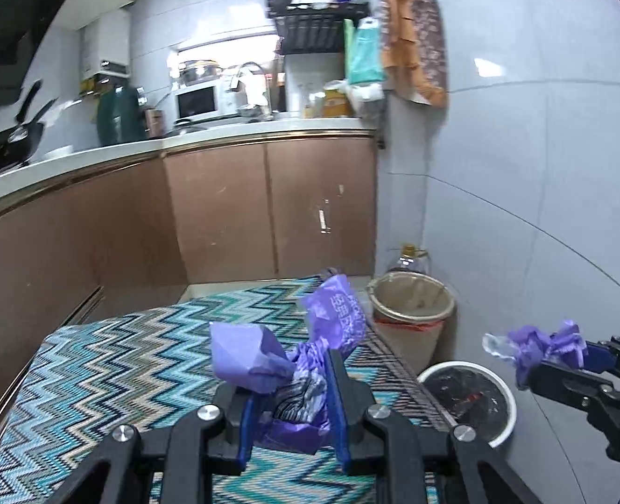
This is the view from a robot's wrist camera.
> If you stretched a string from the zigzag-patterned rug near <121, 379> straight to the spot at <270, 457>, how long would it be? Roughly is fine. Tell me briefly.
Roughly 24 cm in a straight line.
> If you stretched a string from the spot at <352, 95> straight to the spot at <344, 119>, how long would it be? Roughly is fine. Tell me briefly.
Roughly 17 cm in a straight line.
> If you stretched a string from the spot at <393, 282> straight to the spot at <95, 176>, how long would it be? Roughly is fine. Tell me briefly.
Roughly 101 cm in a straight line.
